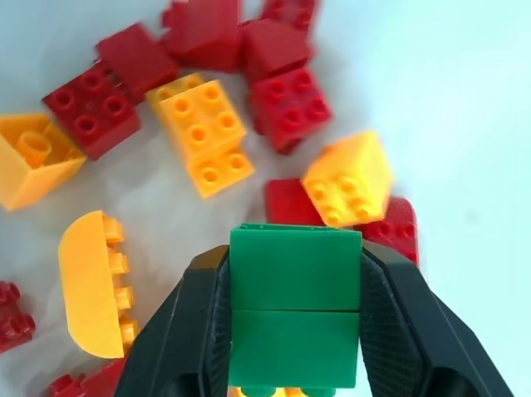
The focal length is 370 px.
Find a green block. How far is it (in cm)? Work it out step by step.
Location: (287, 267)
Edge pixels: (229, 266), (359, 268)
Apparent span = √((359 - 229)² + (268 - 266)²) = 130 px
True span ≈ 3.1 cm
Depth = focal length · true span / apparent span = 370 · 3.1 / 130 = 8.8 cm
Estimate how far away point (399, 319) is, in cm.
6.6
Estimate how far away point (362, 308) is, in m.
0.087
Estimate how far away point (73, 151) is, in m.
0.150
